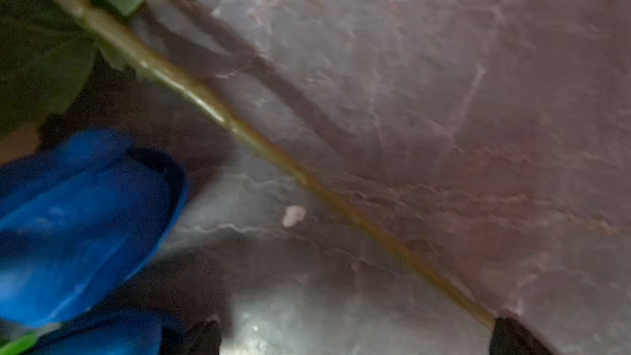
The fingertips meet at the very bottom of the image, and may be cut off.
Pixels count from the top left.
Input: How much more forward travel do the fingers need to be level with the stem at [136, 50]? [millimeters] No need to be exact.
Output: 15mm
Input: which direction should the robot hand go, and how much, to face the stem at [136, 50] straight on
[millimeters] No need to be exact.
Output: Left by 49mm / up by 72mm
